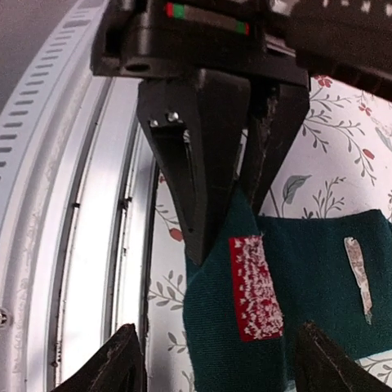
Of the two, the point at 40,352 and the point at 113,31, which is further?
the point at 40,352

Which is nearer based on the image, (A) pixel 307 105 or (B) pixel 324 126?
(A) pixel 307 105

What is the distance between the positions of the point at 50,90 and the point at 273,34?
0.569ft

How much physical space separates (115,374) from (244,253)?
6.3cm

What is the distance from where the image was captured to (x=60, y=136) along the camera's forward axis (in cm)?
16.6

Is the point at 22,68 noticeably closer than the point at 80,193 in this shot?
No

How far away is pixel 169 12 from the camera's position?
0.068m

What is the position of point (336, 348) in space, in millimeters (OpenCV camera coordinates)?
(41, 46, 67)

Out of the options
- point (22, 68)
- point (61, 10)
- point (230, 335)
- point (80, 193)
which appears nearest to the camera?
point (230, 335)

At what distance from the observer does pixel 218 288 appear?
10.0 cm

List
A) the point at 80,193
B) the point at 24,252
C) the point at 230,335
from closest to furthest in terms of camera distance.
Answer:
the point at 230,335, the point at 24,252, the point at 80,193

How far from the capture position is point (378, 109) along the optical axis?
0.211 metres

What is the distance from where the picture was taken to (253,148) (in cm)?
10.9

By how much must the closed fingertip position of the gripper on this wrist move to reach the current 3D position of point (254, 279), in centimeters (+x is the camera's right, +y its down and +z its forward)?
(1.4, -2.0, 0.6)

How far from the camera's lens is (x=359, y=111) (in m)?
0.205

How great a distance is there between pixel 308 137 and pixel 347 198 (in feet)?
0.171

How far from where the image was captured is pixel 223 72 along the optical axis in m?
0.080

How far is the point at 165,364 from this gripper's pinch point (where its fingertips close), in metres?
0.042

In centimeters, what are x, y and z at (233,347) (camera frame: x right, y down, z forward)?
(1.3, 5.5, 9.1)

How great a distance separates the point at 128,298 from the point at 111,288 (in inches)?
0.40

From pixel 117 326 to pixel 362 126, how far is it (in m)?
0.226

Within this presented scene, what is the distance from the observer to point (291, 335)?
12.1cm

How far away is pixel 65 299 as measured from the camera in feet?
0.410

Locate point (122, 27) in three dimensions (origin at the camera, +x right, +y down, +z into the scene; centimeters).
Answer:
(-2.3, -5.1, 7.3)

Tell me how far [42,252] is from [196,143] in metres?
0.105

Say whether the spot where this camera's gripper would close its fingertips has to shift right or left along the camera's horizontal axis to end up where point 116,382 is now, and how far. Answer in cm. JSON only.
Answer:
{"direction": "left", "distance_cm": 3.4}

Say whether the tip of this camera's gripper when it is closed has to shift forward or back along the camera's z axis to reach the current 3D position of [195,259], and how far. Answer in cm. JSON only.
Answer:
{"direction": "forward", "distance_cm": 2.6}
